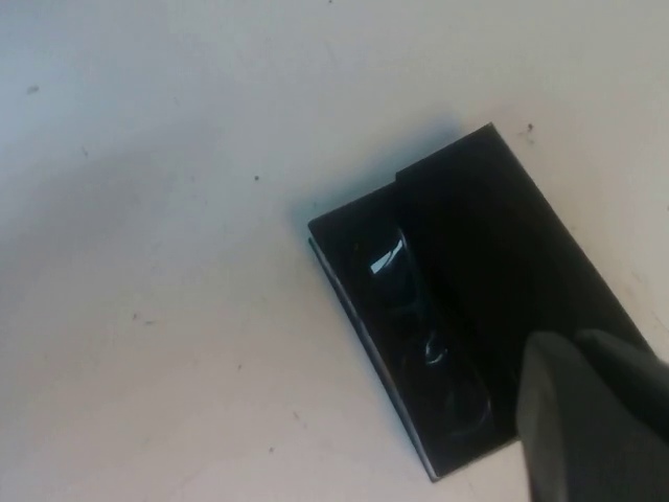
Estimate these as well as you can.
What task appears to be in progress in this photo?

The gripper appears to be reaching for, or has just released, the dark object beside it.

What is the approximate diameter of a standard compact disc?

A standard compact disc is approximately 12 centimetres in diameter.

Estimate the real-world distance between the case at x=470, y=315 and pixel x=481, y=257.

The Euclidean distance from the case at x=470, y=315 to pixel x=481, y=257 measures 35 millimeters.

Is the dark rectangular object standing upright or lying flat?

The dark rectangular object is lying flat.

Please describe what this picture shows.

The picture shows a black rectangular object, with one glossy section and one matte section, on a pale, speckled surface, with a blurred dark shape at the lower right edge.

